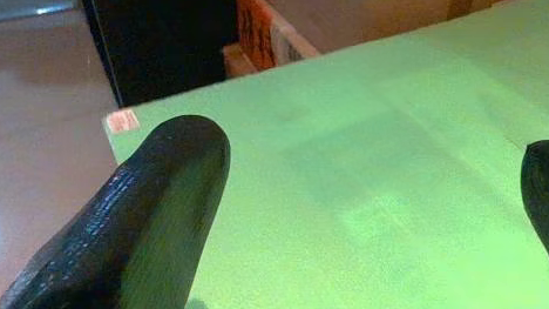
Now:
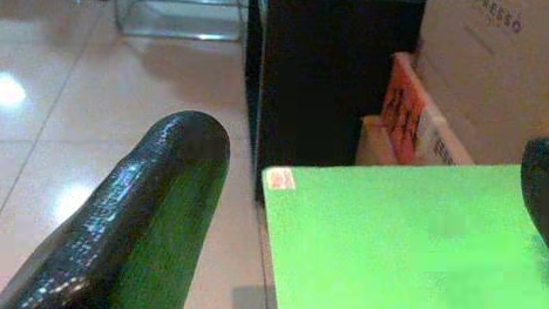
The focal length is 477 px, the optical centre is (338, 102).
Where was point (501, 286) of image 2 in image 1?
[344, 144]
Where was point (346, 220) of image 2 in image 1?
hidden
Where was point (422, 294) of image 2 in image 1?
[275, 170]
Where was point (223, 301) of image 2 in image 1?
hidden
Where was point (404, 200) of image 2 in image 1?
[249, 100]
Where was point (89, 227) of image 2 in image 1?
on the gripper
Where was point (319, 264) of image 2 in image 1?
hidden
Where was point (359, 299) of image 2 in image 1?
hidden
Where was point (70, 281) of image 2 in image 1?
on the gripper
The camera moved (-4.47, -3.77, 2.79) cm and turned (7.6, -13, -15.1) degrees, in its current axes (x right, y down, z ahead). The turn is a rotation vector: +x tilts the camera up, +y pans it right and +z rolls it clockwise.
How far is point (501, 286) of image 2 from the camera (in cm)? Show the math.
In image 1: (344, 144)
Lens distortion: small
Without the rotation = (344, 144) rotated by (-7.6, 13, 15.1) degrees = (434, 225)
Disparity in x = 434 - 501 = -67 px
Pixels from centre = 434 - 338 = 96 px
Depth = (focal length * move right - pixels from centre * move ahead) / disparity = (477 * (-4.47) - 96 * 2.79) / (-67) = (-2132.19 - 267.84) / (-67) = -2400.03 / (-67) = 35.8 cm
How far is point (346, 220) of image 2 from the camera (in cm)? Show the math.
In image 1: hidden, so can't triangulate
Estimated depth ~ 38.3 cm
